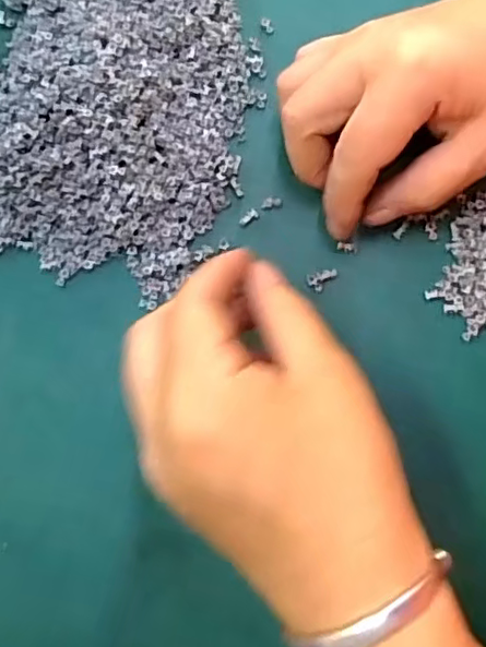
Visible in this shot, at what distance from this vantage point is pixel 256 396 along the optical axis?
7.85 inches

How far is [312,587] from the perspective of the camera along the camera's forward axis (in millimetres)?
203

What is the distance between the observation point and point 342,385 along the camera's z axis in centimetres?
21.1

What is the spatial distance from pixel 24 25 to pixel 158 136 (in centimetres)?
8.9

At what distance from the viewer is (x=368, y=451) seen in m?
0.204

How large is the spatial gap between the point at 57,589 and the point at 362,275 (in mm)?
173

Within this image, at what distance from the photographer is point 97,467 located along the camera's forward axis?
0.932 feet

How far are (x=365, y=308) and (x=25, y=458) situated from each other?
0.500 feet

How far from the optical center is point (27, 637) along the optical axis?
281 millimetres

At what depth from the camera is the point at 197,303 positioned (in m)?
0.215

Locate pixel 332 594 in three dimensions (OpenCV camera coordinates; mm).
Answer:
(25, 71, 201)

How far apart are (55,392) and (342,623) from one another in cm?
14.5

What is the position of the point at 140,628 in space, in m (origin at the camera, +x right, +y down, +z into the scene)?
(-0.039, 0.111, 0.282)

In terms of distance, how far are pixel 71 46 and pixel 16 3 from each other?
0.053 meters

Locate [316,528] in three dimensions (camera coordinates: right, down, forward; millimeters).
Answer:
(20, 54, 198)

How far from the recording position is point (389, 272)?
0.938ft

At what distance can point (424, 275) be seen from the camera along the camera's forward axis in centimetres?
28.5
